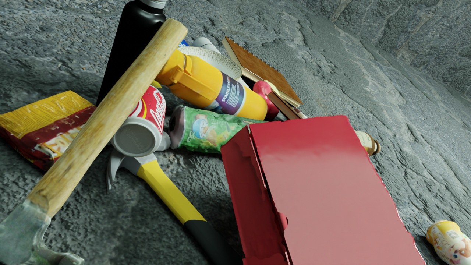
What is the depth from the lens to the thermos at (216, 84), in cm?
59.4
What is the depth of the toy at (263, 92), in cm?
76.0
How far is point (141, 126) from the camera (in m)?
0.426
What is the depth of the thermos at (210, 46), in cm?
79.6
